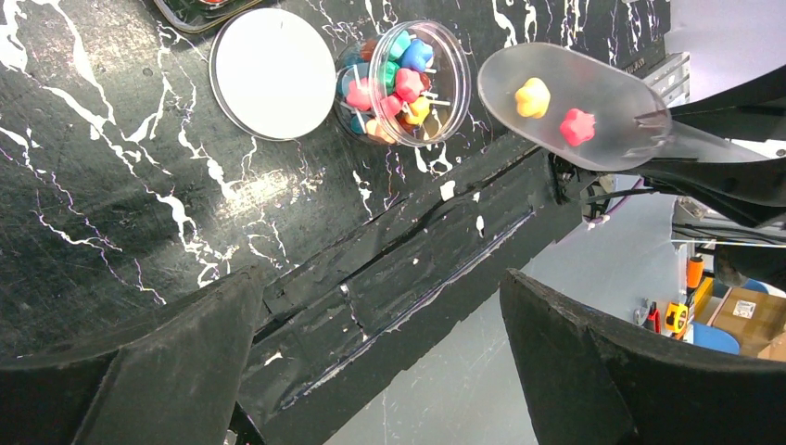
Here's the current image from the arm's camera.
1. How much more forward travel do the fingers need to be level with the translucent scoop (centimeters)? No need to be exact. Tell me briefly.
Approx. 13 centimeters.
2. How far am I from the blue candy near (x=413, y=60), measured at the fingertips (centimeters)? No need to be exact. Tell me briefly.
Something like 19 centimeters.
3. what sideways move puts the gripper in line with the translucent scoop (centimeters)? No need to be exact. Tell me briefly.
12 centimeters right.
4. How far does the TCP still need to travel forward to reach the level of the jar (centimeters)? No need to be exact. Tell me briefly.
17 centimeters from the fingertips.
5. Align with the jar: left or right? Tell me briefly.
It's right for the jar.
